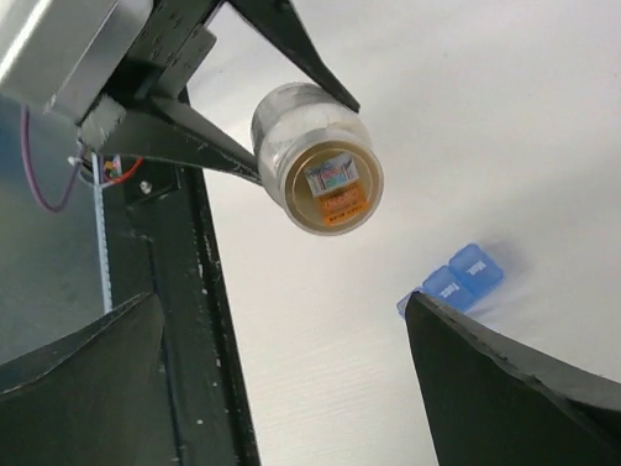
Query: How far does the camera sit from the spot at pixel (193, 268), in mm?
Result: 516mm
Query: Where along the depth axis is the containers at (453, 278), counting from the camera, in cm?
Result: 40.6cm
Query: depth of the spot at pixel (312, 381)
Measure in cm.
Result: 43.7cm
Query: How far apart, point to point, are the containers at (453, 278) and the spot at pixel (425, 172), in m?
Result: 0.115m
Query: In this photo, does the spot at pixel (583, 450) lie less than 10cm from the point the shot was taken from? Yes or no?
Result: yes
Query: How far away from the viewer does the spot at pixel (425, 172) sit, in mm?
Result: 469mm
